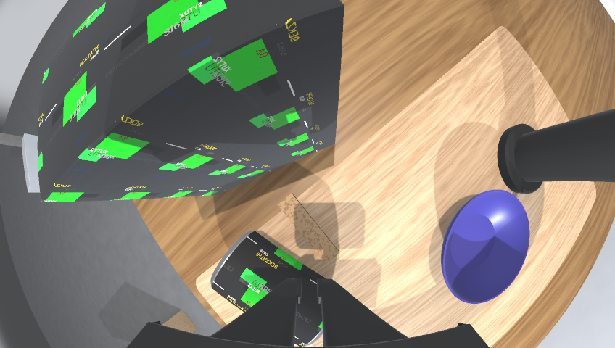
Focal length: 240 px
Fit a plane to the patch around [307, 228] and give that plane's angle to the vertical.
90 degrees.
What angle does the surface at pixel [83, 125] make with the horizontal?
0 degrees.
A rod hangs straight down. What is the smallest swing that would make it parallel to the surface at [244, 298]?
80 degrees.
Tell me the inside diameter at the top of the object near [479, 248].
12.2 cm.
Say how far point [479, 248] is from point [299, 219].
22.0 cm.
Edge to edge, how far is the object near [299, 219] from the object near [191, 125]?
3.1 cm.
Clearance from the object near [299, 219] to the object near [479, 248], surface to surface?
10.6 cm.
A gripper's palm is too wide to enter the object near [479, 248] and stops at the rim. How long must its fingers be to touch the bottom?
3.8 cm.
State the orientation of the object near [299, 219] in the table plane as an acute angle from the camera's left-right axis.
51 degrees.
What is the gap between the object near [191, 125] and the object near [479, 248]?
14.1 cm.
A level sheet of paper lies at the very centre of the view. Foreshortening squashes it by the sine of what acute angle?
84 degrees.
